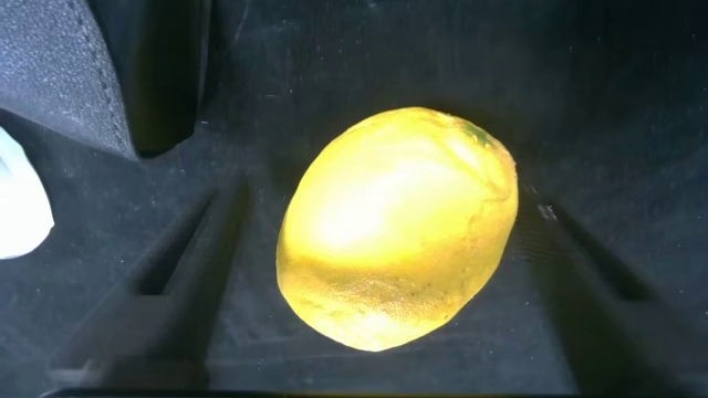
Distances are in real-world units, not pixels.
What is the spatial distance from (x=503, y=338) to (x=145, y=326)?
0.587 ft

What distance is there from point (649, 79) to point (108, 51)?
147 millimetres

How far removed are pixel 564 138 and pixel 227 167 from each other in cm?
12.0

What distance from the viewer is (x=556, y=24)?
0.325 feet

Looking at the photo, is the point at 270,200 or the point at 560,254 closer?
the point at 560,254

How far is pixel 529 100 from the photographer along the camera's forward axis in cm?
11.2

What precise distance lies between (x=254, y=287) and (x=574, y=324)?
14.0 cm

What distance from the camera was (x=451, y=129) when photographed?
0.089 m

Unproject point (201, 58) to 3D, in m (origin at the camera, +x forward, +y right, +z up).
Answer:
(0.110, -0.046, 0.044)

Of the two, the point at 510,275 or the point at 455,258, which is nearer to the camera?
the point at 455,258

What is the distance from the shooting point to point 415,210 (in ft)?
0.290

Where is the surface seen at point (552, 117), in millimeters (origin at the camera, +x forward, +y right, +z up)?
(115, 65, 27)

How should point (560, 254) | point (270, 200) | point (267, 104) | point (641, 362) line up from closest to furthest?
point (641, 362), point (560, 254), point (267, 104), point (270, 200)

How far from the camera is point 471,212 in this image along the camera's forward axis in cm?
8.7

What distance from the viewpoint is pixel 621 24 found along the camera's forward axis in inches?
3.87

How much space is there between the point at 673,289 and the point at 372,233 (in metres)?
0.158

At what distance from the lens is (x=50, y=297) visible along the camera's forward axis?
7.81 inches

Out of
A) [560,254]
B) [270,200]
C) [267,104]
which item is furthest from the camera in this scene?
[270,200]

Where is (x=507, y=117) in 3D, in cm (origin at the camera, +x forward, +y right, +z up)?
(11.6, 5.0, 2.8)

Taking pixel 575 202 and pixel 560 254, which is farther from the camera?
pixel 575 202

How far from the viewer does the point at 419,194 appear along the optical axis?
0.088m

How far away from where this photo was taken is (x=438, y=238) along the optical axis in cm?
9.0
